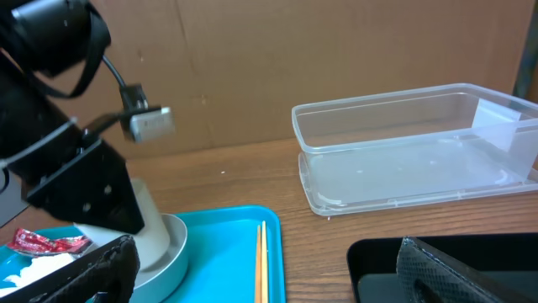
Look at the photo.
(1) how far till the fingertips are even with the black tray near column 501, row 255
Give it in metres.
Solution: ~0.121 metres.
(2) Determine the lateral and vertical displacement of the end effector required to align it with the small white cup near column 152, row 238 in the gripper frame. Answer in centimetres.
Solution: Left by 12.3 centimetres, then down by 13.5 centimetres.
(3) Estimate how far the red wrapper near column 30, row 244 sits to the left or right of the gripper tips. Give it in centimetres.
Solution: Left by 32.3 centimetres.
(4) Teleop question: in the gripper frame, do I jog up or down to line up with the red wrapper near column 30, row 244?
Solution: Down.
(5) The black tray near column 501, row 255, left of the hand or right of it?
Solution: Right.
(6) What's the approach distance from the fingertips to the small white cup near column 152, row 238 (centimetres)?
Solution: ~15.2 centimetres.
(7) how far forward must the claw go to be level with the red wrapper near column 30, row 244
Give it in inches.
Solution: ~8.2 inches.
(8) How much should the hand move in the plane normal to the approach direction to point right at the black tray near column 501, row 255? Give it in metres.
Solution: Right by 0.221 metres, then down by 0.125 metres.
